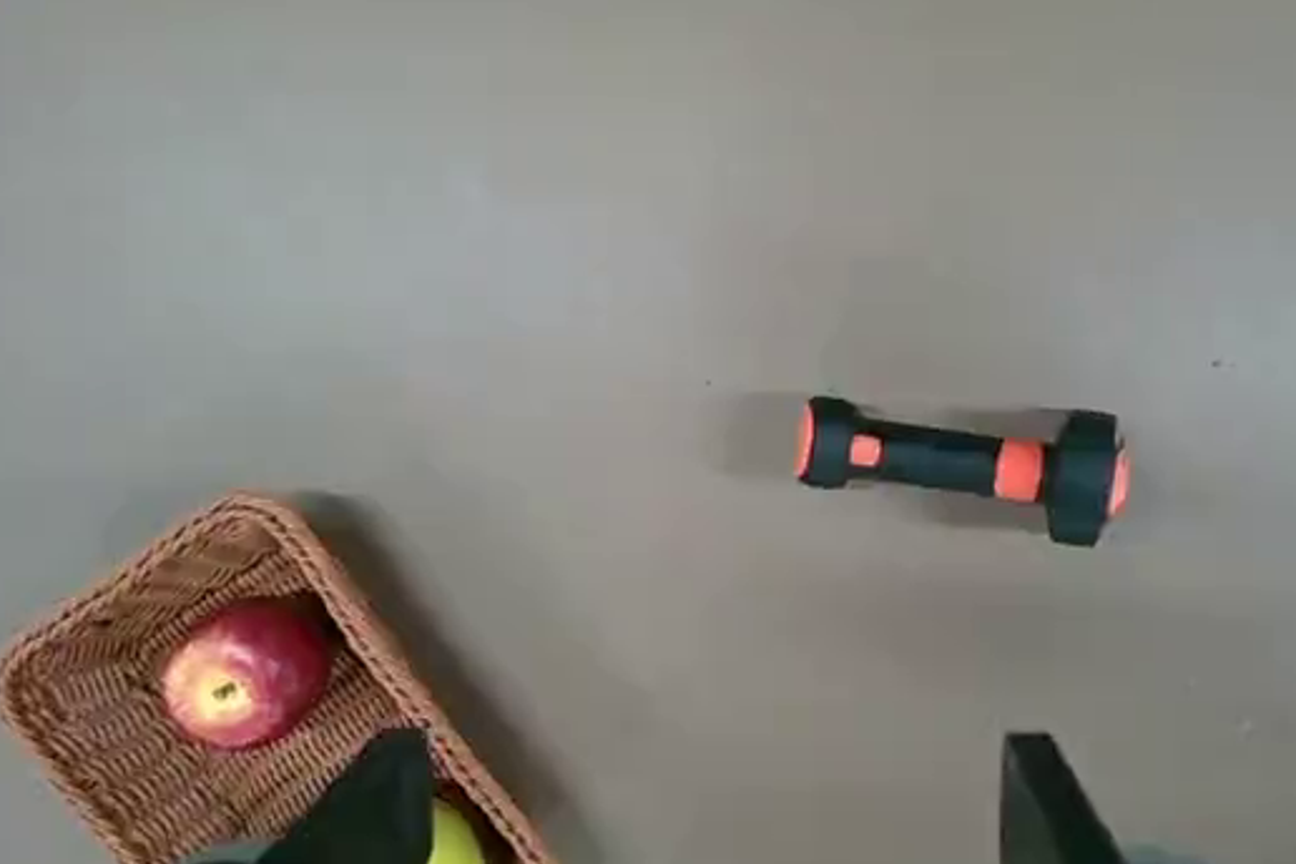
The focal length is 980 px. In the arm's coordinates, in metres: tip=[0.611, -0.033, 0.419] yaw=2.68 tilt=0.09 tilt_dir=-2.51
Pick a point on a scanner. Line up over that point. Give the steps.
Scanner: pixel (965, 465)
Going straight down, the gripper lands at: (741, 485)
Offset right in the picture ~ 0.117 m
Offset up in the picture ~ 0.016 m
Picture right, in the arm's axes = (cos(yaw), sin(yaw)) = (cos(2.68), sin(2.68)) = (-0.895, 0.445)
Picture up, in the arm's axes = (-sin(yaw), cos(yaw)) = (-0.445, -0.895)
Move = offset right * picture right + offset up * picture up = 0.117 * (-0.895, 0.445) + 0.016 * (-0.445, -0.895) = (-0.112, 0.038) m
Goal = tip + move = (0.611, -0.033) + (-0.112, 0.038) = (0.499, 0.005) m
Distance to move = sqrt((-0.112)**2 + 0.038**2) = 0.118 m
Lined up already (within 0.02 m)? 0.118 >= 0.02, so no
